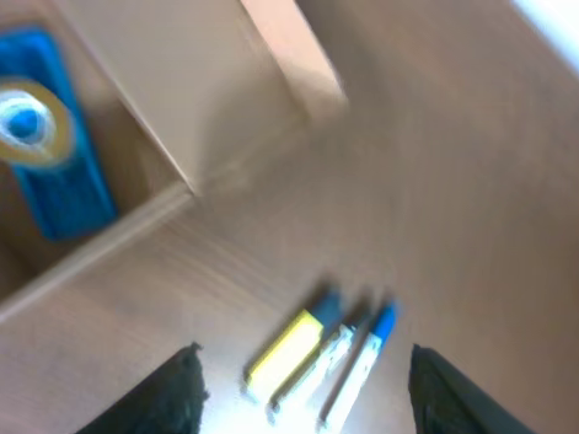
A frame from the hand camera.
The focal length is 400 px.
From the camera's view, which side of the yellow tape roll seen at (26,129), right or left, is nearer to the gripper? Right.
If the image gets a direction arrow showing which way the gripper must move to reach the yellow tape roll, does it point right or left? Left.
